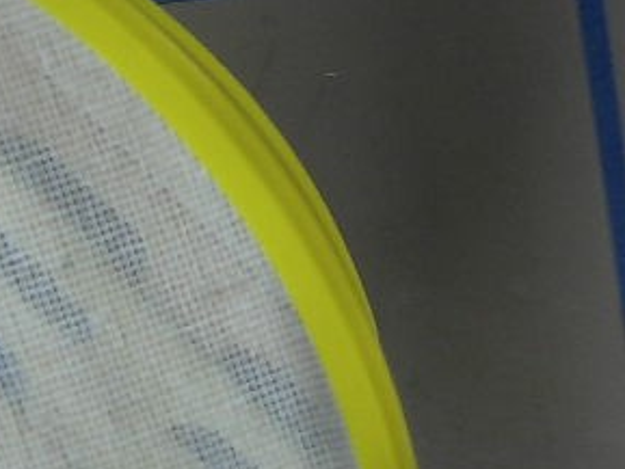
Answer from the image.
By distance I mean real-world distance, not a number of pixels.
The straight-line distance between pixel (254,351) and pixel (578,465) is 26 centimetres.
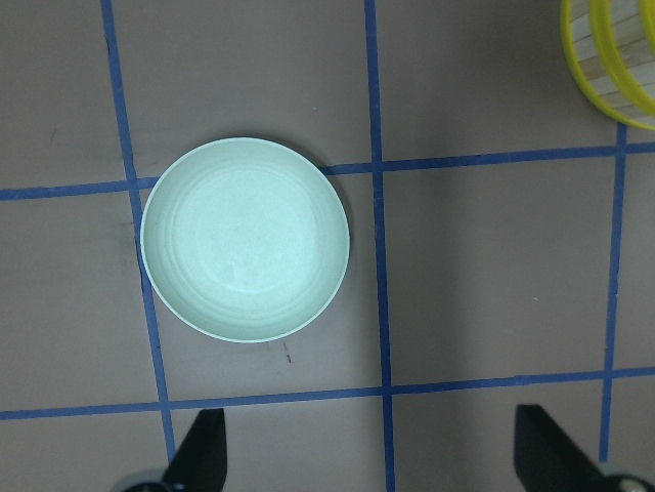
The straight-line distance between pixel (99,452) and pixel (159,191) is 31 centimetres.
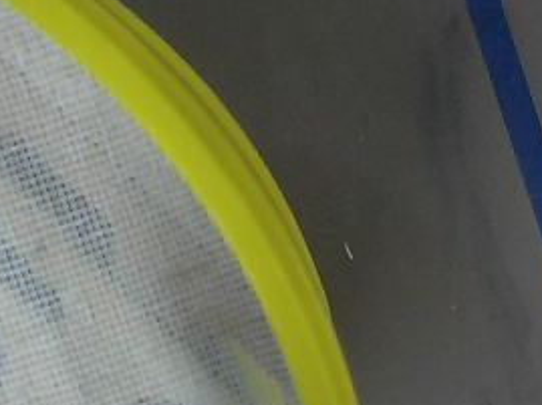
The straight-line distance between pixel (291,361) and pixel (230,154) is 3 centimetres.
